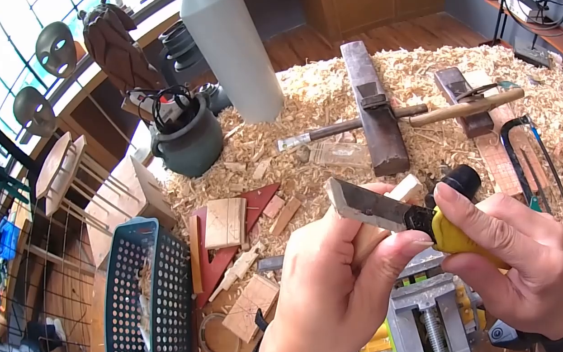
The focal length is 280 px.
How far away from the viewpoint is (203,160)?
55.4cm

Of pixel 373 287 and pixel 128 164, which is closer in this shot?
pixel 373 287

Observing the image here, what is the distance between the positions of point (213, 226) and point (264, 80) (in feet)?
0.998

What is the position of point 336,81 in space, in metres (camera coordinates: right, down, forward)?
(0.115, -0.215, 0.597)

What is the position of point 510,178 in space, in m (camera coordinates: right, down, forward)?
(0.390, -0.005, 0.362)

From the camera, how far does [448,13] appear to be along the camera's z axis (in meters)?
1.847

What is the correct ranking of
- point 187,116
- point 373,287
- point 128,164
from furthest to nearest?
point 128,164
point 187,116
point 373,287

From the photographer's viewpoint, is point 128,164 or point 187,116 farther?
point 128,164

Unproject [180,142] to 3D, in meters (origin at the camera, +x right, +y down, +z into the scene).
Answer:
(-0.190, -0.063, 0.493)

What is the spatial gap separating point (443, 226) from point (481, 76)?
0.589 m

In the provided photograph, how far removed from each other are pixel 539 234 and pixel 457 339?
191mm

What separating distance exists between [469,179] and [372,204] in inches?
12.13

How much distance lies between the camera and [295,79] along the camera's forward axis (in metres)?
0.664

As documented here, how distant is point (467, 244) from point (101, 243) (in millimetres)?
620

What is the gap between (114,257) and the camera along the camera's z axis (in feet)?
1.438

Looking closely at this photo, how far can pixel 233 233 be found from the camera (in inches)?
18.97

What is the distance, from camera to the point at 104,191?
0.565m

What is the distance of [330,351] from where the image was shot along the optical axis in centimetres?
14.3

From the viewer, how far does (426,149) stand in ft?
1.454

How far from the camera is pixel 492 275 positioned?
0.129 metres

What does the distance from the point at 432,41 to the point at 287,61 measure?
3.831ft

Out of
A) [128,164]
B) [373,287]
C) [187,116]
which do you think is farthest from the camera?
[128,164]
